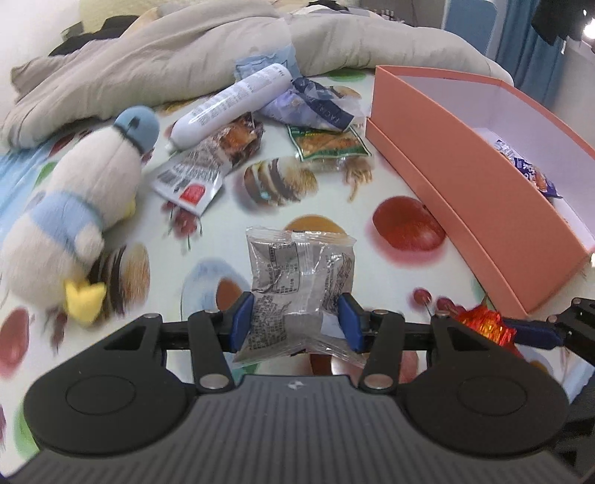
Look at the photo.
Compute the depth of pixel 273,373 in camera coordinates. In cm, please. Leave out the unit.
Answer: 18.5
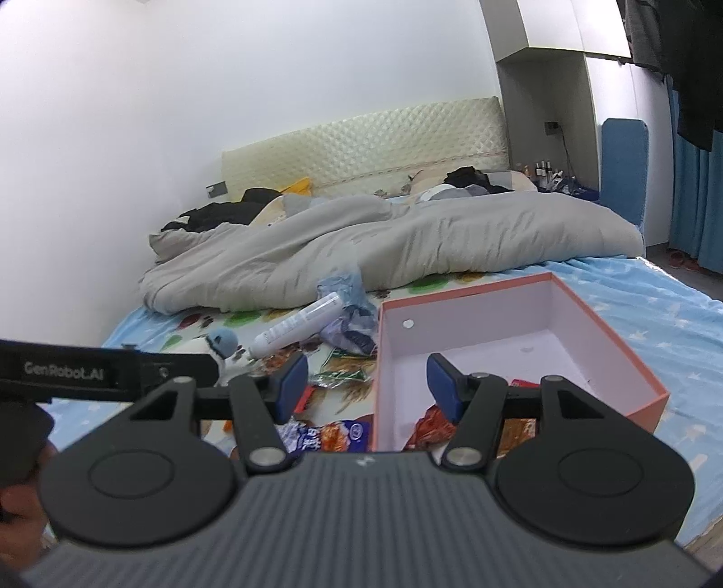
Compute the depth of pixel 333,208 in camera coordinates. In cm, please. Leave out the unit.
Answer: 101.0
